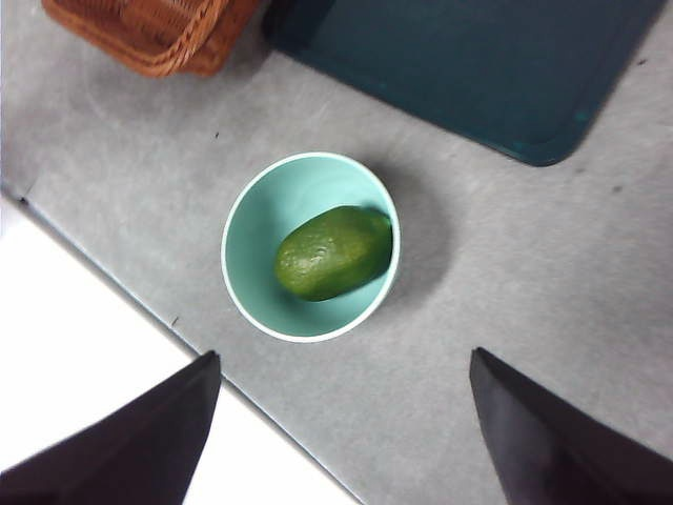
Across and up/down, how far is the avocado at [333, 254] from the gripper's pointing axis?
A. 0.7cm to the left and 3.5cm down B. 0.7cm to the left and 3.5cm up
A

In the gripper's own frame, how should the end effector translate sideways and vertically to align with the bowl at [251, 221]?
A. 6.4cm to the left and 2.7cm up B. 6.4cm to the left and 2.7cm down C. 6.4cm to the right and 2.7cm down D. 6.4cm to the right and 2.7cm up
B

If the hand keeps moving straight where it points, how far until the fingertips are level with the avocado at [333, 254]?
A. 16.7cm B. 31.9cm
A

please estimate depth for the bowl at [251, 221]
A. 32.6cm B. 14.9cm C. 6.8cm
A

